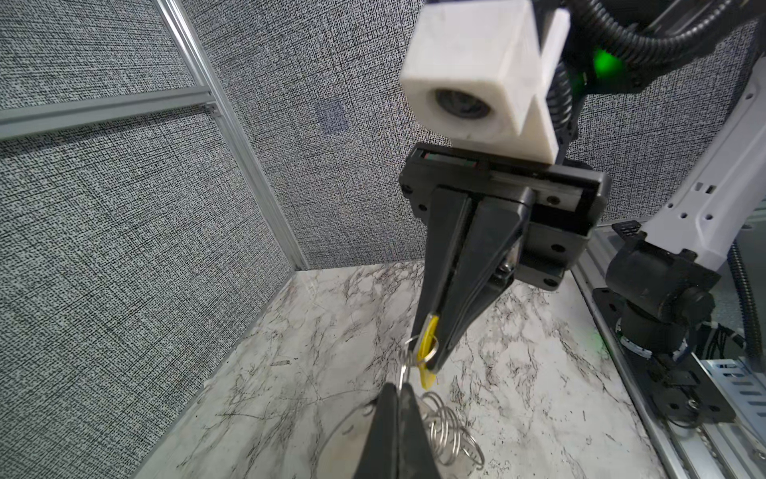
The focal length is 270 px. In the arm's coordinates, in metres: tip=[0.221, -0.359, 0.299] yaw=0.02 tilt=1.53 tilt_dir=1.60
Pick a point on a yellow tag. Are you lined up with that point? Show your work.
Yellow tag: pixel (427, 335)
Going straight down, the gripper lands: below the picture
Error right in the picture ~ 0.015 m
Error up in the picture ~ 0.032 m
Picture right, in the arm's axes = (cos(yaw), sin(yaw)) = (cos(0.02), sin(0.02)) = (1.000, 0.020)
Picture up, in the arm's axes = (-sin(yaw), cos(yaw)) = (-0.020, 1.000)
Move = error right * picture right + error up * picture up = 0.015 * (1.000, 0.020) + 0.032 * (-0.020, 1.000) = (0.014, 0.032) m
New position = tip + move = (0.221, -0.359) + (0.014, 0.032) = (0.235, -0.327) m
Length of the move = sqrt(0.014**2 + 0.032**2) = 0.035 m
Lined up (within 0.02 m)? 0.035 >= 0.02, so no
